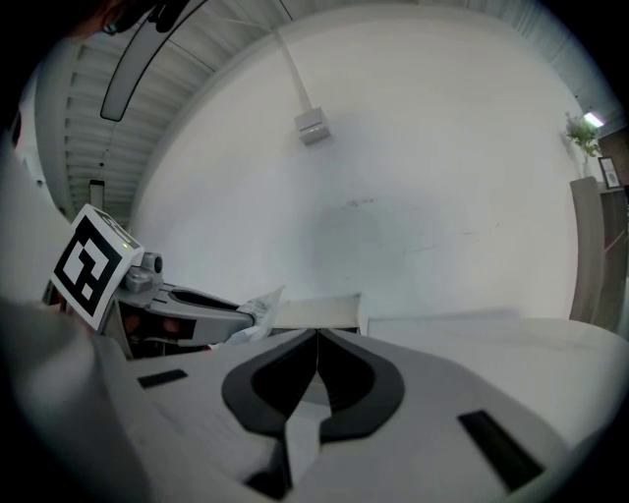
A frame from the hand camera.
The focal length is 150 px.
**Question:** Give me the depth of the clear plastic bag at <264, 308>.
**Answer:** 6.1 inches

